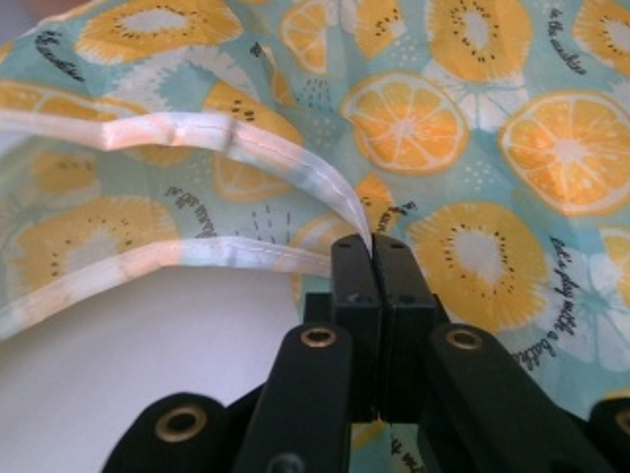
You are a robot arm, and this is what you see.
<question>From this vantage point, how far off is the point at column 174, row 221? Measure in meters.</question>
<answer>0.132 m.</answer>
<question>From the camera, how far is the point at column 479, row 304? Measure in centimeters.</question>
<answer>11.1 cm from the camera.</answer>
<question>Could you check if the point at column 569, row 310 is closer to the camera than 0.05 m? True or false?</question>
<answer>false</answer>
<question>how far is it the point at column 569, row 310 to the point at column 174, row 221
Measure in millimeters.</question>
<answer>I'd say 115 mm.</answer>
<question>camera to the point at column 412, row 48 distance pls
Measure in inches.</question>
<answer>That's 6.9 in.</answer>
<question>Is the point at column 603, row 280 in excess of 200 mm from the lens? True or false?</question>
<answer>false</answer>
